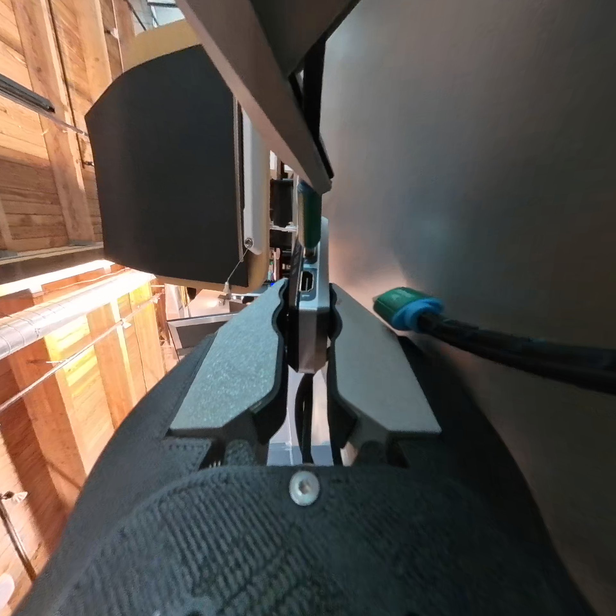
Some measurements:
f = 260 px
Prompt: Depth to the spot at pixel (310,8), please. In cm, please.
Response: About 6.6 centimetres

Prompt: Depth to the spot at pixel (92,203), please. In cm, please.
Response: About 407.1 centimetres

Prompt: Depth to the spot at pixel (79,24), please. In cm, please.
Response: About 374.3 centimetres

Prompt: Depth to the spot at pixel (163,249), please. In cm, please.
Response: About 41.6 centimetres

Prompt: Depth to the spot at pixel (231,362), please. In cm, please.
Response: About 8.2 centimetres

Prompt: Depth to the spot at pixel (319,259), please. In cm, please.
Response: About 12.4 centimetres

